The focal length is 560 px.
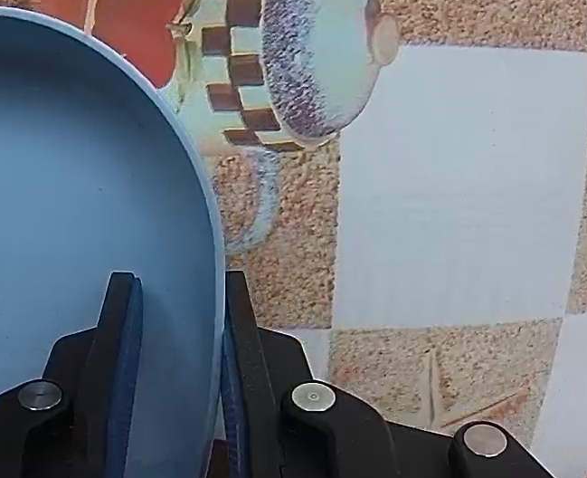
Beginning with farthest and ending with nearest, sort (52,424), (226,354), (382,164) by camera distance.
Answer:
(382,164)
(226,354)
(52,424)

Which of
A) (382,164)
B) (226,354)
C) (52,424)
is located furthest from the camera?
(382,164)

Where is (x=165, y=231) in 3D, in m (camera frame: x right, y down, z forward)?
(-0.028, -0.002, 0.122)

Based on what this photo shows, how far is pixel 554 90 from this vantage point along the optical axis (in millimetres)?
134

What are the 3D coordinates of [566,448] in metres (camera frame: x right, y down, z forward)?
(0.108, 0.083, 0.187)

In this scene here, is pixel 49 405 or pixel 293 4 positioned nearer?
pixel 49 405

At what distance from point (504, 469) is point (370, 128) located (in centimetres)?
9.0

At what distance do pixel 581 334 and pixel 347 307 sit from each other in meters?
0.082

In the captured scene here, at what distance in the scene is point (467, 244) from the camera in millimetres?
150

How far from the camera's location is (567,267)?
155mm

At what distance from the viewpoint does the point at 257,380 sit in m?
0.089

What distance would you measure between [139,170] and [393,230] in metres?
0.068

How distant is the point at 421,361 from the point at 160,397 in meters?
0.078

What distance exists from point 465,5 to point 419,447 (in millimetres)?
101

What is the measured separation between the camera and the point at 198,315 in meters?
0.123

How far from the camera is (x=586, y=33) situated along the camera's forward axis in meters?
0.130

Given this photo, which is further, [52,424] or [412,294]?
[412,294]

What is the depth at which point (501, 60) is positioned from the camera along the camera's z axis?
13.0cm

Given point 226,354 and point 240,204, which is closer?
point 226,354

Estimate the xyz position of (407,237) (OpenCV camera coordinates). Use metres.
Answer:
(0.031, 0.000, 0.148)

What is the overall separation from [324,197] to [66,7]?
8.2cm

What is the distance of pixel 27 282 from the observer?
127 millimetres

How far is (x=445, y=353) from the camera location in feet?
0.538
